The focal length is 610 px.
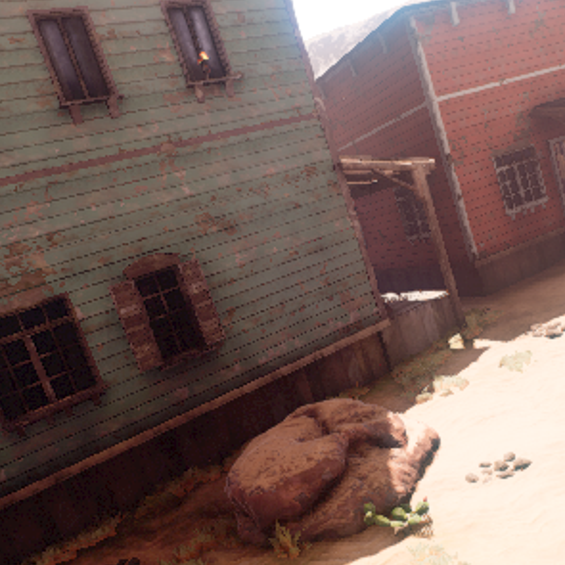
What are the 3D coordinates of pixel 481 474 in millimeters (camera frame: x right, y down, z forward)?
(2282, 2184, 6658)

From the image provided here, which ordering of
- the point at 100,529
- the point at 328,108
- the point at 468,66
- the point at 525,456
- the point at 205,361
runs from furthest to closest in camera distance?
the point at 328,108 → the point at 468,66 → the point at 205,361 → the point at 100,529 → the point at 525,456

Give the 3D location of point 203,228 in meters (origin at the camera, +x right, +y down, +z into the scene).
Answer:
(-1.22, -0.84, 10.17)

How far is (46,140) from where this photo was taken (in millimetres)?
9148

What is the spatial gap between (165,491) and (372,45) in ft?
40.5

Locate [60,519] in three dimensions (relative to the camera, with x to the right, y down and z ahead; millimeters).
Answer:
(-3144, 3426, 8853)

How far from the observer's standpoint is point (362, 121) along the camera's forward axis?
17.8 meters

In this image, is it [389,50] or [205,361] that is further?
[389,50]

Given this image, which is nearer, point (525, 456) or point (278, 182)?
point (525, 456)

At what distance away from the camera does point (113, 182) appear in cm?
954

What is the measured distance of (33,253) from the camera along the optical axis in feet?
29.3

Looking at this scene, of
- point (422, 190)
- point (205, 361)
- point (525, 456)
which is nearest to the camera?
point (525, 456)

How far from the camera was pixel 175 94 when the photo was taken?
1014 cm

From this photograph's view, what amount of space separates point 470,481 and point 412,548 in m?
1.74

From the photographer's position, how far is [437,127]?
14.7 metres

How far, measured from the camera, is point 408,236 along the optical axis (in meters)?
17.5

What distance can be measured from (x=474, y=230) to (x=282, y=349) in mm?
6938

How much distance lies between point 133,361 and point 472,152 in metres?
9.98

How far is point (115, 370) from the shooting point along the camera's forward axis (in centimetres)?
931

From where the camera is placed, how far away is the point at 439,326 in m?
12.4

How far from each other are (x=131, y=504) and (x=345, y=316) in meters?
4.87

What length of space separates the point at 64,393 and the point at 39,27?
9.48 meters

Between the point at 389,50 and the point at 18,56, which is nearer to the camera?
the point at 18,56
